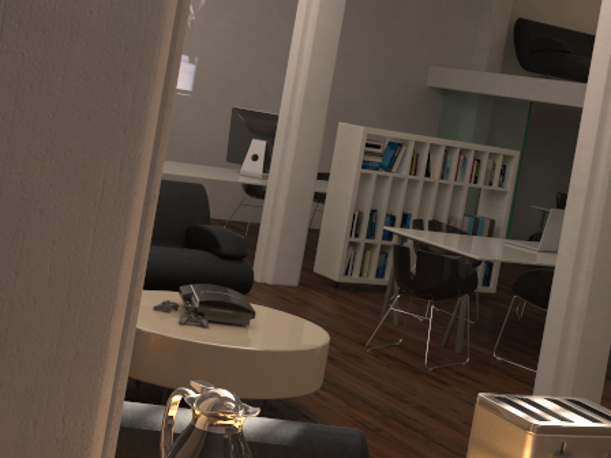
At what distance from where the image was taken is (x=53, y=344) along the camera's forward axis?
7.06 feet

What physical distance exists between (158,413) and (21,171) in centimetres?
194

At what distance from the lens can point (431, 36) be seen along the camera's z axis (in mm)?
20345

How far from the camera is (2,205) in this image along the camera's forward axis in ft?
6.74

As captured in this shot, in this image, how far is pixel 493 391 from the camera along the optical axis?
1016 centimetres

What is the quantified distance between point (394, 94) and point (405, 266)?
9842 mm

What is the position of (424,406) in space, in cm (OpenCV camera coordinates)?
(90, 133, 927)

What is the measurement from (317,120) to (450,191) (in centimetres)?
207

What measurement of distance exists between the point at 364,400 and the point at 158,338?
2164 millimetres

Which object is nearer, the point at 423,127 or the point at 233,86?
the point at 233,86

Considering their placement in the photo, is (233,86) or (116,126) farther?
(233,86)

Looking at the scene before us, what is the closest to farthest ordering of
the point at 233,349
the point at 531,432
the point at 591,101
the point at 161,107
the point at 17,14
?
the point at 17,14, the point at 161,107, the point at 531,432, the point at 233,349, the point at 591,101

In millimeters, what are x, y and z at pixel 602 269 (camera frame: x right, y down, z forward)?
(2323, 312, 9496)

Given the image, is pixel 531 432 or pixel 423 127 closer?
pixel 531 432

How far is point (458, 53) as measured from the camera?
20706 mm

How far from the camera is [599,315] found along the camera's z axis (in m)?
9.57

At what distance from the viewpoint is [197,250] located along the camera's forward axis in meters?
11.2

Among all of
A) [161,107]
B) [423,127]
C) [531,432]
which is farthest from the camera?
[423,127]

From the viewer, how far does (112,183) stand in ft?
7.05

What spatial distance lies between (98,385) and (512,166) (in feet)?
43.2

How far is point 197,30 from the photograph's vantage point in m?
18.1

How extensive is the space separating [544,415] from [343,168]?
10849 mm

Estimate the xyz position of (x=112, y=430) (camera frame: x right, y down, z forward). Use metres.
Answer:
(-0.37, 0.38, 2.37)
